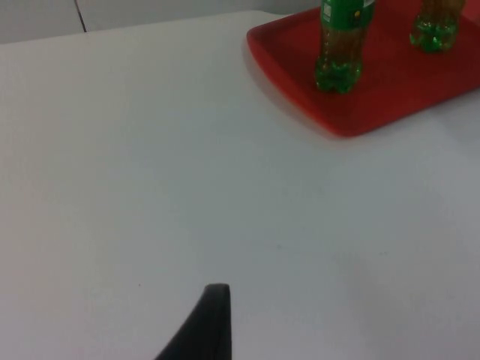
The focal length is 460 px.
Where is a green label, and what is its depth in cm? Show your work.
Pixel: (342, 14)
Opposite edges: (322, 15), (372, 15)
Apparent size = 372 - 322 = 50 px
Real size ~ 5.7 cm
Distance from the camera = focal length * real size / apparent size = 460 * 5.7 / 50 = 52.4 cm
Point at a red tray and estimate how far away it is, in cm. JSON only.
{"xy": [403, 80], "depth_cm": 62.3}
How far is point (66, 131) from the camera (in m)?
0.583
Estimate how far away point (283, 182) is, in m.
0.519
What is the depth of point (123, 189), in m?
0.519
